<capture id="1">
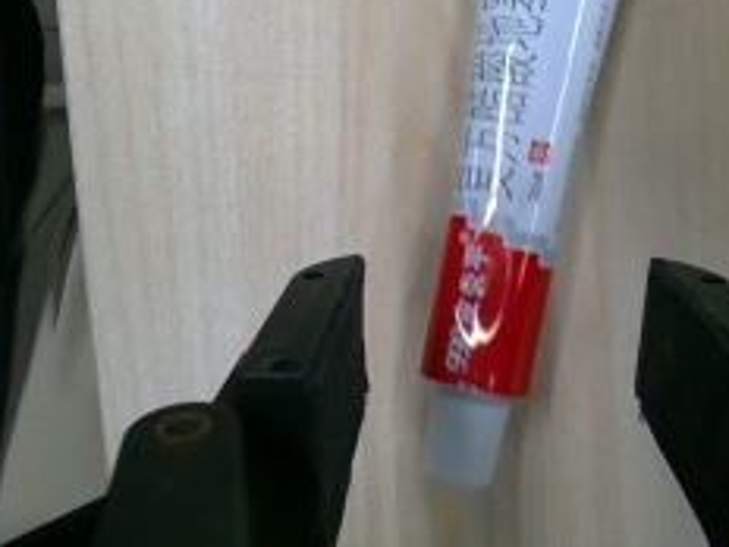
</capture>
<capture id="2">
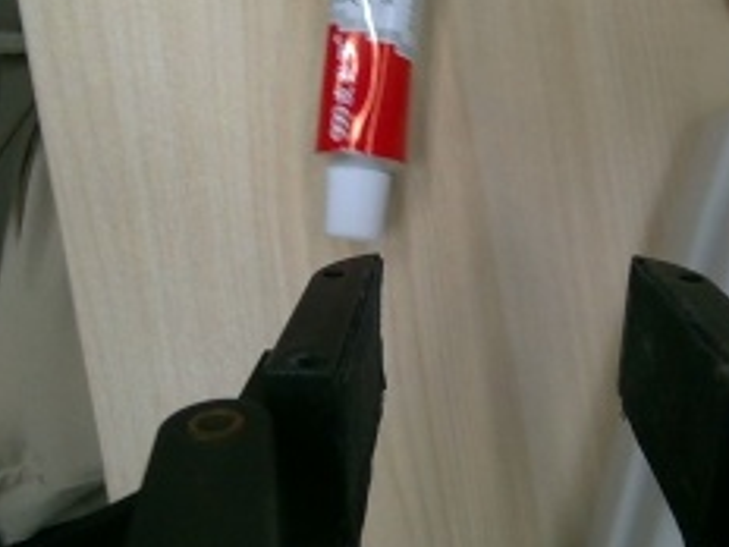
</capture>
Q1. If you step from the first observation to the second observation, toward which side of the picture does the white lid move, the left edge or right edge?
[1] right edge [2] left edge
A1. [2]

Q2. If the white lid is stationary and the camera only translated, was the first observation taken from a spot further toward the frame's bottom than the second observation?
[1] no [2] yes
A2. [1]

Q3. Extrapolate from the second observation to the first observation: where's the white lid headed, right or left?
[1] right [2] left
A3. [1]

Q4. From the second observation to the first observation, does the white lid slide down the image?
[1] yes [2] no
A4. [1]

